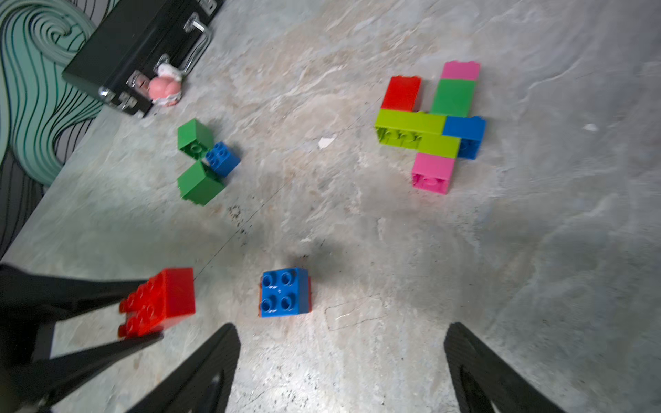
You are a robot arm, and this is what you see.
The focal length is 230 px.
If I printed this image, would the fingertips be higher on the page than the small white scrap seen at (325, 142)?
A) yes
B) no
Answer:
B) no
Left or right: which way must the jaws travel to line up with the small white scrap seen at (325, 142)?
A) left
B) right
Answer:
A) left
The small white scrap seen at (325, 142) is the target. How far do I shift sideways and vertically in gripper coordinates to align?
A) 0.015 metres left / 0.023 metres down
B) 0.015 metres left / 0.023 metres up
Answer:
B) 0.015 metres left / 0.023 metres up
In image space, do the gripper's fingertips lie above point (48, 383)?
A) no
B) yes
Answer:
B) yes
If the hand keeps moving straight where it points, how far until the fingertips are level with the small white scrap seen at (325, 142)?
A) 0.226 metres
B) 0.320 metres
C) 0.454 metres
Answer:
A) 0.226 metres
